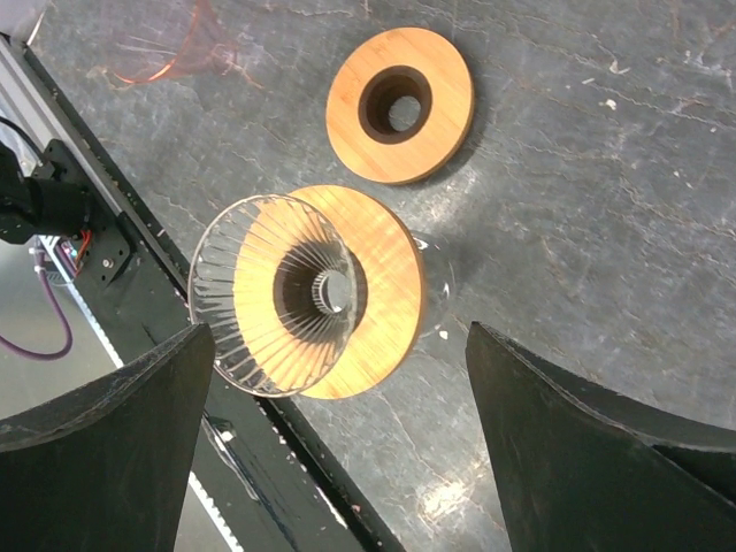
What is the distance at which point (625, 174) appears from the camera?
34.7cm

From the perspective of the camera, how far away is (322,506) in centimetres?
44.3

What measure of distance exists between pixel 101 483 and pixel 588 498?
0.08 meters

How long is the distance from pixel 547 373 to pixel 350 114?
33.8 cm

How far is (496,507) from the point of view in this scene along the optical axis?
15.05 inches

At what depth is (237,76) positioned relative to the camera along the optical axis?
0.48m

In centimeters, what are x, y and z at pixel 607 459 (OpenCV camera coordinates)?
(3.4, 2.6, 7.2)

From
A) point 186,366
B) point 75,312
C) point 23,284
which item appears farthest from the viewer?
point 23,284

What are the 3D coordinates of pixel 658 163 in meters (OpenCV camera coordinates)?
(0.194, -0.075, 0.338)

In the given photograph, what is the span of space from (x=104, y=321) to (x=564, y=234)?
1.611ft

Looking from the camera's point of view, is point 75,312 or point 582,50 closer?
point 582,50

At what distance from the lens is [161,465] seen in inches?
4.14

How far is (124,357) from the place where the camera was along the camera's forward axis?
54.0cm

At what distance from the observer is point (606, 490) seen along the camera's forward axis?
0.239ft

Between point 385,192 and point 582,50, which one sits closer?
point 582,50

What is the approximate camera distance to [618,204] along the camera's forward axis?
0.35m

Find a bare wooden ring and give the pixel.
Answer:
[400, 105]

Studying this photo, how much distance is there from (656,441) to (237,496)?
1.588ft
